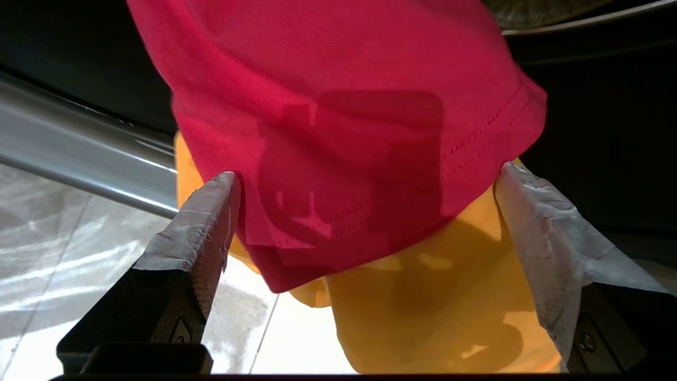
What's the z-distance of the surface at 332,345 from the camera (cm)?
roughly 49.8 cm
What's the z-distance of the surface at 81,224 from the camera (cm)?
roughly 52.7 cm
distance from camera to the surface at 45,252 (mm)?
roughly 519 mm
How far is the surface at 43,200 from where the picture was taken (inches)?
roughly 21.0 in
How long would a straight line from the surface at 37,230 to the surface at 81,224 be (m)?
roughly 0.067 m
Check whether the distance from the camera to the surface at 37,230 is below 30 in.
yes
